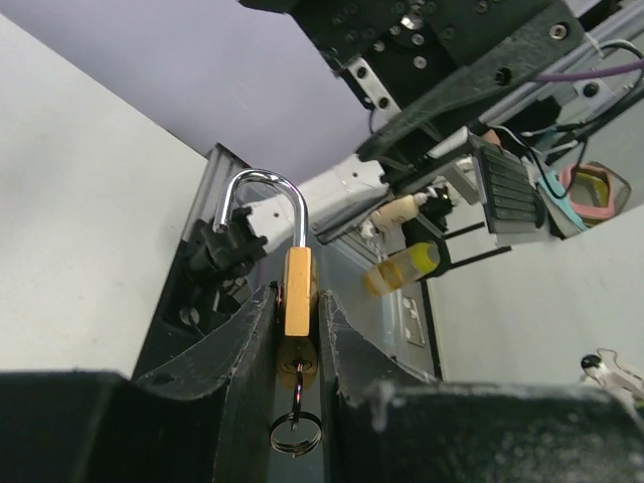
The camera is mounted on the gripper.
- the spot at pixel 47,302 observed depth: 0.50 meters
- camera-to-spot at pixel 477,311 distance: 2.71 meters
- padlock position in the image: 297,290
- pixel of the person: no person visible
